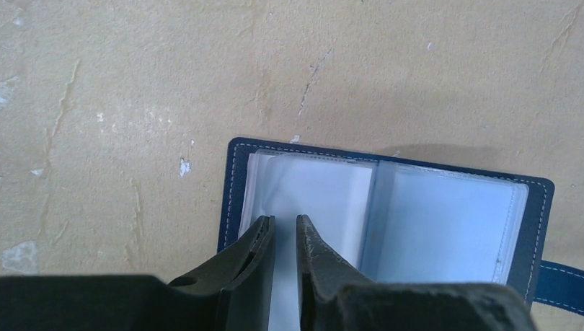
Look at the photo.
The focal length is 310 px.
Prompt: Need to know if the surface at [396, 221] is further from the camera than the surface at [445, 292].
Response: Yes.

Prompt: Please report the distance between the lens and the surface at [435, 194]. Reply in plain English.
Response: In this image, the depth of the surface at [435, 194] is roughly 0.145 metres.

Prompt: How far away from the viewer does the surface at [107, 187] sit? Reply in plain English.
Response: The distance from the camera to the surface at [107, 187] is 0.147 metres.

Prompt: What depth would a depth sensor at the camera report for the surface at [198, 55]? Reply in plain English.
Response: The distance between the lens and the surface at [198, 55] is 0.146 metres.

